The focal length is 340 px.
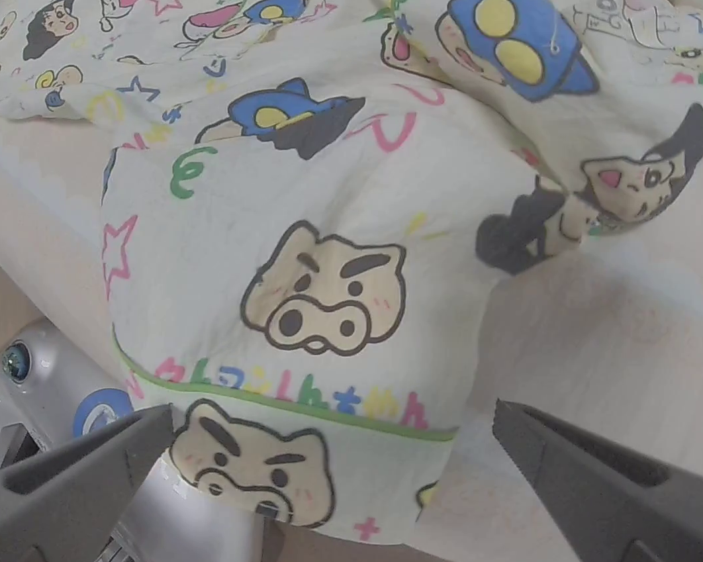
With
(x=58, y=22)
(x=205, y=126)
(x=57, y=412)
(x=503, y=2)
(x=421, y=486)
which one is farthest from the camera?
(x=57, y=412)

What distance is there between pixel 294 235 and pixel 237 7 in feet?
0.438

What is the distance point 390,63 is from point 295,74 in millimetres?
36

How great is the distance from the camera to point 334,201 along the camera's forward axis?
0.308ft

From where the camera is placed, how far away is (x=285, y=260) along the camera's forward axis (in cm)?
9.5

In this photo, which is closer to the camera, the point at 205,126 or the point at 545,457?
the point at 545,457

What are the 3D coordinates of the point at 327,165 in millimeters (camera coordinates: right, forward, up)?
(-7, 93, 33)

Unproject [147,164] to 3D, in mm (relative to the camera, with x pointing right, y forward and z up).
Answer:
(-73, 105, 41)

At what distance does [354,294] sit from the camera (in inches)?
3.78

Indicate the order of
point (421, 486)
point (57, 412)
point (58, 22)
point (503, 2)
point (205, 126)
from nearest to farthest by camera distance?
point (503, 2), point (421, 486), point (205, 126), point (58, 22), point (57, 412)

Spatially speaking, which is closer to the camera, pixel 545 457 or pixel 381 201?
pixel 545 457

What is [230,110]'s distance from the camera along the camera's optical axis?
11.3 centimetres

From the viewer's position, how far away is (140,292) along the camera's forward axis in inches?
3.79

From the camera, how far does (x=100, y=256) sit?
0.388 feet

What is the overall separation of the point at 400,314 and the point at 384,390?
21 mm

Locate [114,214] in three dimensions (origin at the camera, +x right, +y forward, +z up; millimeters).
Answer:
(-81, 100, 21)

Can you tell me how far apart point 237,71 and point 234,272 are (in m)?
0.086

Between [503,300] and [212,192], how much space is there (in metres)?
0.098

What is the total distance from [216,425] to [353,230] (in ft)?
0.221

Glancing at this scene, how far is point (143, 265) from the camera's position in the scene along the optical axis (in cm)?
9.8

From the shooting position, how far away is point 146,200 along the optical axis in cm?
10.1

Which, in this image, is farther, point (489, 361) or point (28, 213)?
point (28, 213)

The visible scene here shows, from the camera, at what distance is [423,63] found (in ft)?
0.365
